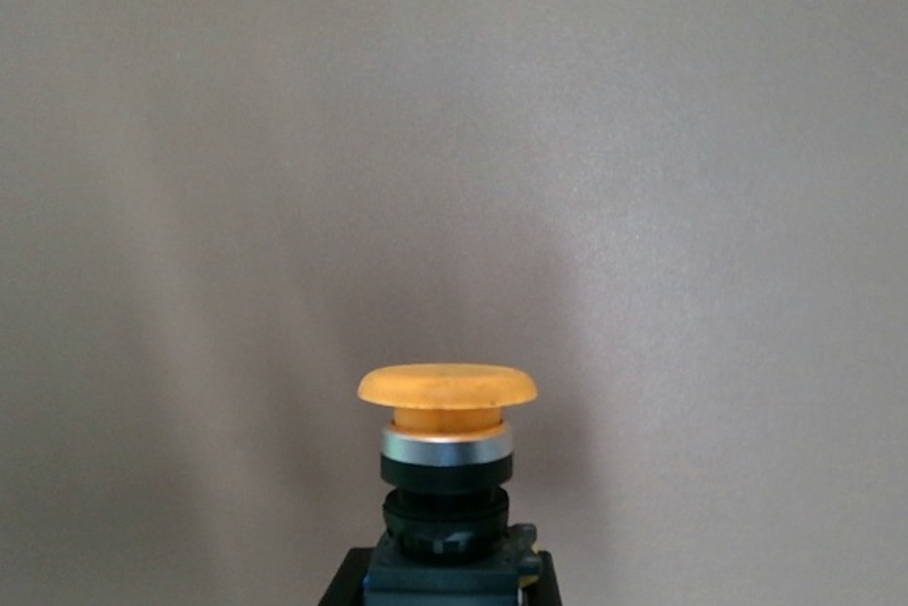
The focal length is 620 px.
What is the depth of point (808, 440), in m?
0.211
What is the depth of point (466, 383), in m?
0.129
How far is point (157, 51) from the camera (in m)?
0.206
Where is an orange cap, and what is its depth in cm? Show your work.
Location: (449, 387)
Edges: (366, 399), (530, 399)
Size in the image = 530 - 366 = 164 px
True size ≈ 3.6 cm
Distance = focal length * true size / size in the image = 620 * 3.6 / 164 = 13.6 cm
